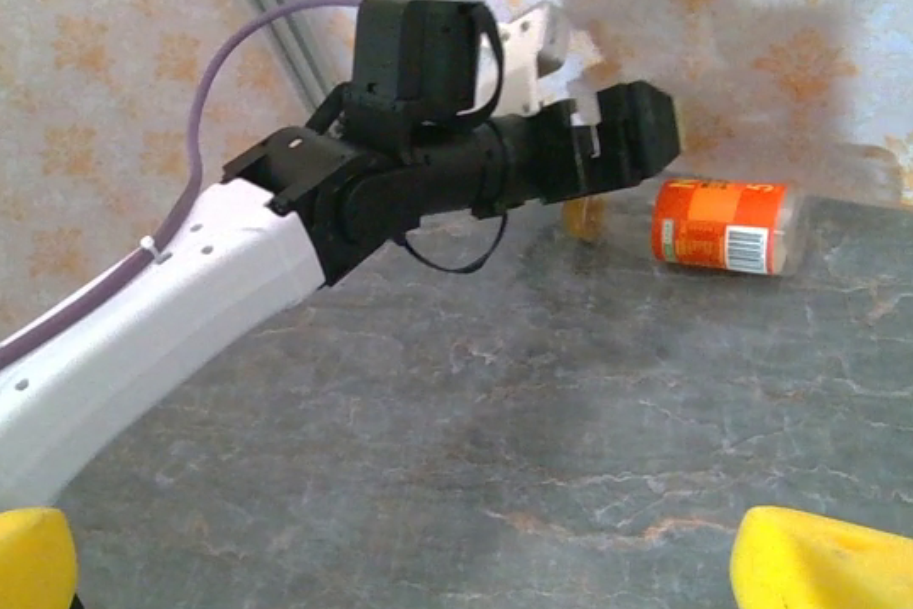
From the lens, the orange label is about 422 millimeters away.
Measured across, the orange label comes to 71 millimeters.
